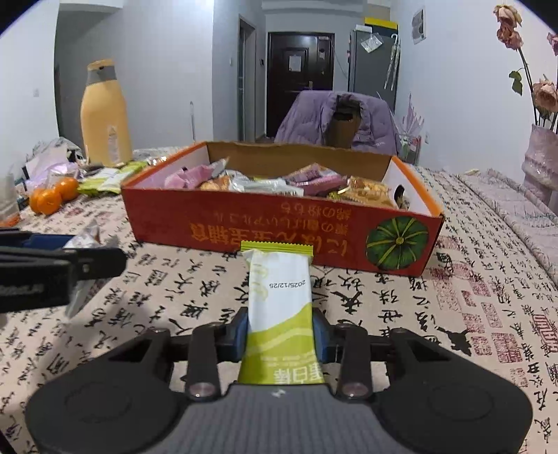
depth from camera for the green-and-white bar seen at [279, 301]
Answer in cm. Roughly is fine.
14 cm
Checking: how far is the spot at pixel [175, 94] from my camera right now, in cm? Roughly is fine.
231 cm
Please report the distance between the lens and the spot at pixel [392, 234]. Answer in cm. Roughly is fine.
21 cm
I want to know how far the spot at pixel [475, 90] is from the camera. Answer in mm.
818 mm
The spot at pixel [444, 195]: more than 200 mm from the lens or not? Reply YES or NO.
YES
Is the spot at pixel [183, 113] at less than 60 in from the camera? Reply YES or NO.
NO
